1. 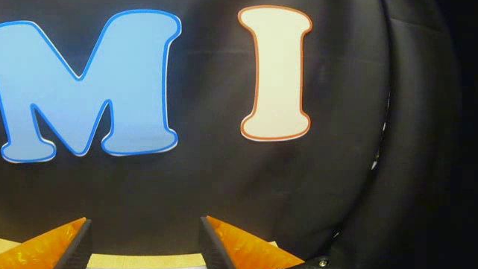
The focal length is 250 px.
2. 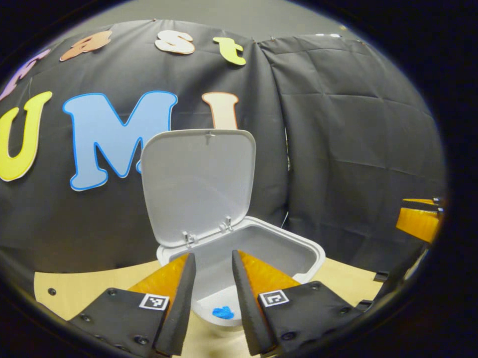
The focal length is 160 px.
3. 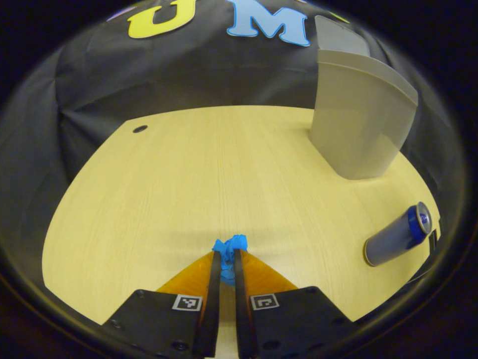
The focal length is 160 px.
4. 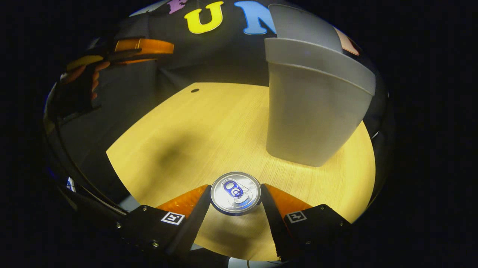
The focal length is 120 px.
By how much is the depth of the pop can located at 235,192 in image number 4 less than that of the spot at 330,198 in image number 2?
56.7 cm.
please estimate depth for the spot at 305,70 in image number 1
49.7 cm.
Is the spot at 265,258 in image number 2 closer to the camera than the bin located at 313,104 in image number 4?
No.
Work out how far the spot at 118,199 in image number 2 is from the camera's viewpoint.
38.5 cm.
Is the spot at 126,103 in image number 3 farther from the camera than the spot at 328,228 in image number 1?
No.
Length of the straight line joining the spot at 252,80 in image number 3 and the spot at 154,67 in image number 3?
40.4 cm.
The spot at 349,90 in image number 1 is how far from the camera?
56.0 cm.
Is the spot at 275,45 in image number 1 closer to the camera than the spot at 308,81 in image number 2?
Yes.
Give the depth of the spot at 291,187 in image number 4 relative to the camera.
23.4 cm.
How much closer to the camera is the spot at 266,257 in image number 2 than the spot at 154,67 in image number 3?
10.7 cm.
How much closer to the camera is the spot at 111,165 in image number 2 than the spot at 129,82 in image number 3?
7.1 cm.
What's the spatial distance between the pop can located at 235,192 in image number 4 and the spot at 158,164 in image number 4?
31.5 cm.
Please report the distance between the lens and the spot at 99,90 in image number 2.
26.7 cm.
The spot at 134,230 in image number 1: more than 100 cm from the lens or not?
No.
